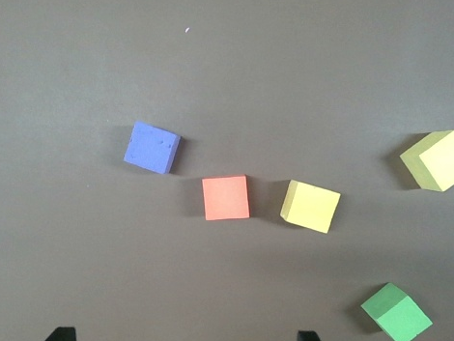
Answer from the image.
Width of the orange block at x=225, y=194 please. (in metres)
I'd estimate 0.061 meters.

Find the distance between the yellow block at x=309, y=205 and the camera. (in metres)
Maybe 0.528 meters.

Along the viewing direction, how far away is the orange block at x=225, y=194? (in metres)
Approximately 0.530 meters.

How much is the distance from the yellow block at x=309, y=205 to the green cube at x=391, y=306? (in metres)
Somewhere around 0.198 meters.

